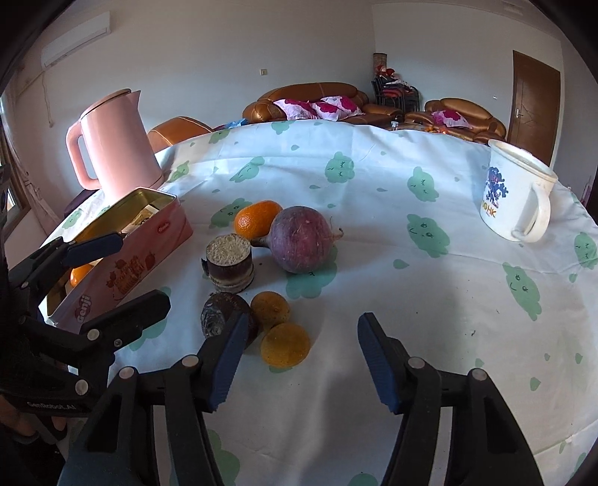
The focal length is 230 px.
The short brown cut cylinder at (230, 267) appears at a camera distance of 16 cm.
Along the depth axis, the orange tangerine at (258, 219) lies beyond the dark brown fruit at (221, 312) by 6 cm.
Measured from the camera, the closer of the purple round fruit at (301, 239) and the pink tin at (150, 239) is the purple round fruit.
